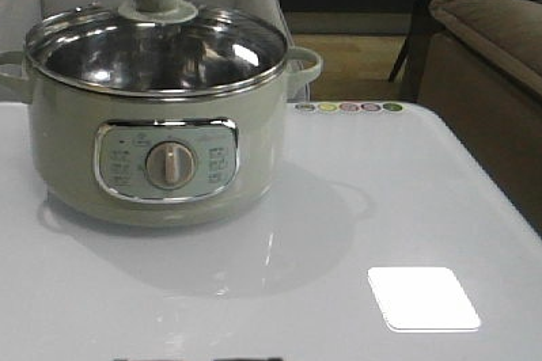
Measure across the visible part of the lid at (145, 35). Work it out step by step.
Actual size ≈ 23.6 cm
Opposite edges: (27, 35), (283, 35)
Size in pixels = 283 − 27 = 256 px
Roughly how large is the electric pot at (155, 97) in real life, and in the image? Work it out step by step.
Actual size ≈ 25.1 cm
Opposite edges: (25, 41), (274, 168)
Size in pixels = √((274 − 25)² + (168 − 41)²) = 280 px
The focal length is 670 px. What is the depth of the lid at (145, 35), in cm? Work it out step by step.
Distance = focal length × actual size ÷ size in pixels = 670 × 23.6 ÷ 256 = 61.8 cm
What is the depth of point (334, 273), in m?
0.572
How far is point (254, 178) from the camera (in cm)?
59.7
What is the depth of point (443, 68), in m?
1.582
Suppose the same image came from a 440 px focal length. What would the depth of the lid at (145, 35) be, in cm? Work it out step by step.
Distance = focal length × actual size ÷ size in pixels = 440 × 23.6 ÷ 256 = 40.6 cm
